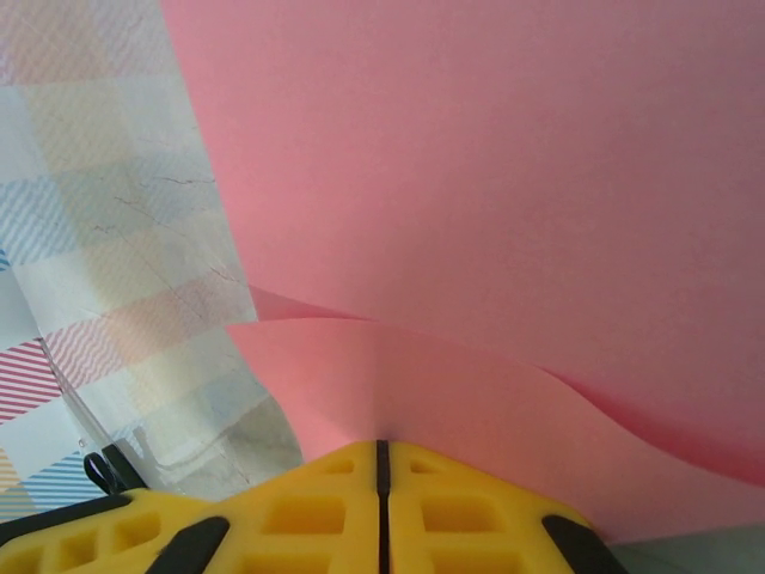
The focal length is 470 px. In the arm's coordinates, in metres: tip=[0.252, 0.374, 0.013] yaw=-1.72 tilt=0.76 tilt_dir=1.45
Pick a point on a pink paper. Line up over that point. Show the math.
Pink paper: at (349, 382)
Where the gripper would land: (391, 460)
Gap right in the picture ≈ -0.009 m
Gap up in the picture ≈ 0.016 m
Picture right, in the arm's axes = (cos(yaw), sin(yaw)) = (cos(-1.72), sin(-1.72)) = (-0.149, -0.989)
Picture up, in the arm's axes = (-sin(yaw), cos(yaw)) = (0.989, -0.149)
Move = gap right × picture right + gap up × picture up = -0.009 × (-0.149, -0.989) + 0.016 × (0.989, -0.149) = (0.017, 0.007) m
Target = tip + move = (0.252, 0.374) + (0.017, 0.007) = (0.269, 0.381) m
Length of the move = √(0.017² + 0.007²) = 0.018 m
Lined up before the move (within 0.02 m)? 0.018 < 0.02, so yes
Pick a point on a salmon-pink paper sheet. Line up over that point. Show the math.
Salmon-pink paper sheet: at (524, 182)
Where the gripper would land: (391, 460)
Gap right in the picture ≈ 0.020 m
Gap up in the picture ≈ 0.060 m
Picture right, in the arm's axes = (cos(yaw), sin(yaw)) = (cos(-1.72), sin(-1.72)) = (-0.149, -0.989)
Picture up, in the arm's axes = (-sin(yaw), cos(yaw)) = (0.989, -0.149)
Move = gap right × picture right + gap up × picture up = 0.020 × (-0.149, -0.989) + 0.060 × (0.989, -0.149) = (0.056, -0.029) m
Target = tip + move = (0.252, 0.374) + (0.056, -0.029) = (0.308, 0.345) m
Length of the move = √(0.056² + (-0.029)²) = 0.063 m
Lined up before the move (within 0.02 m)? 0.063 ≥ 0.02, so no
